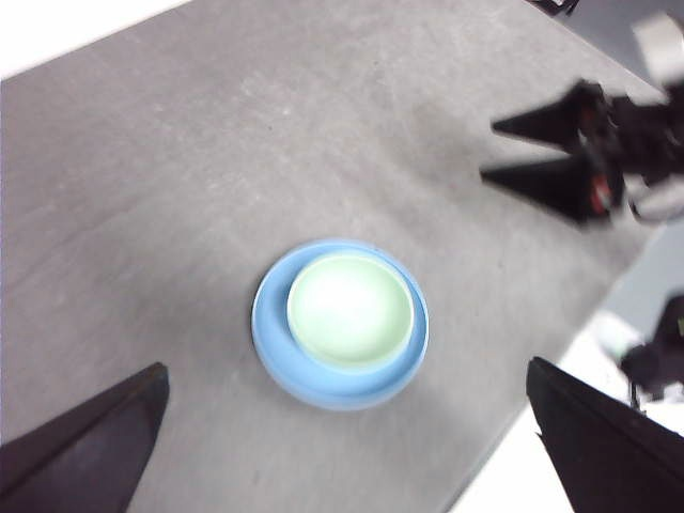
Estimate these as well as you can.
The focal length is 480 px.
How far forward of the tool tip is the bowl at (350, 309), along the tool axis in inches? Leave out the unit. 15.7
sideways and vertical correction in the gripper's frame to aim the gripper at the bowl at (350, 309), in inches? 0.1 left, 7.2 down
